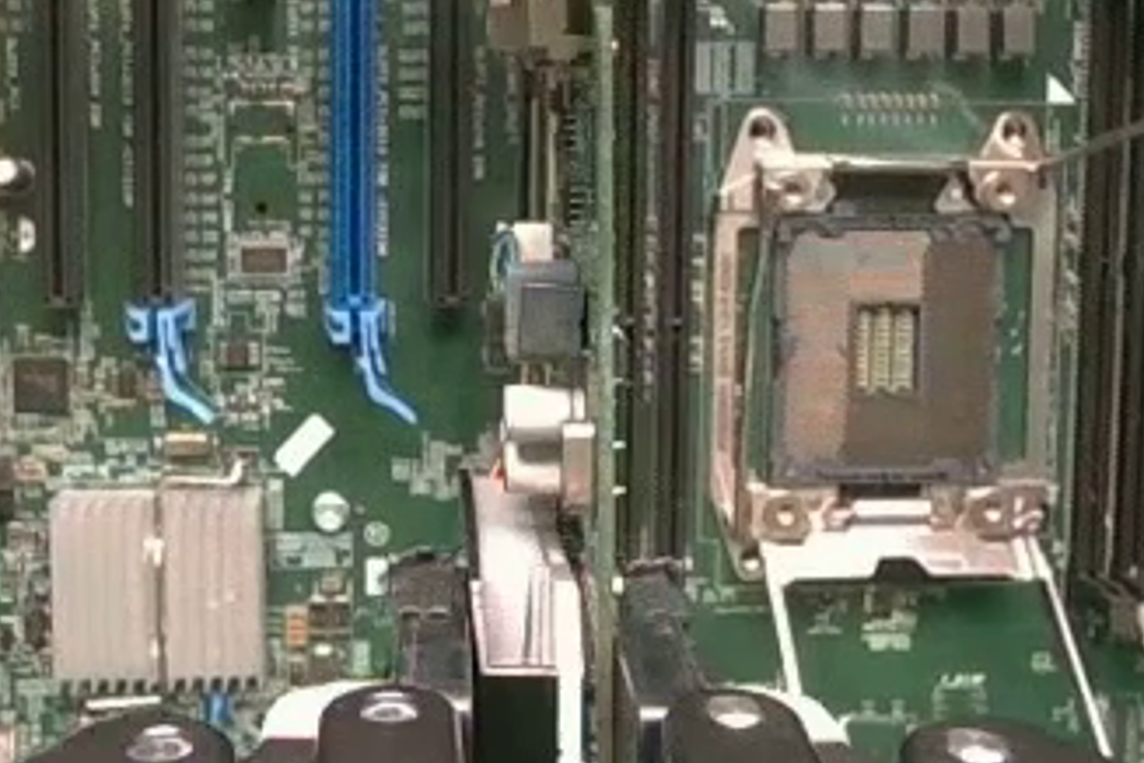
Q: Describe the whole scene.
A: A green circuit board fills the view, with long black slots, a blue slot and many small components. On the right is a square processor socket in a metal frame, and on the left is a ribbed grey heatsink. Dark rounded gripper parts with screws show along the bottom edge.
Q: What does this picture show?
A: It shows a close view of green computer circuitry with slots, a heatsink and a processor socket, with parts of a gripper at the bottom.
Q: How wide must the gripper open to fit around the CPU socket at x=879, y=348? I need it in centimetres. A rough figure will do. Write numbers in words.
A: eight centimetres
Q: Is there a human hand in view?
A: No, there isn't.
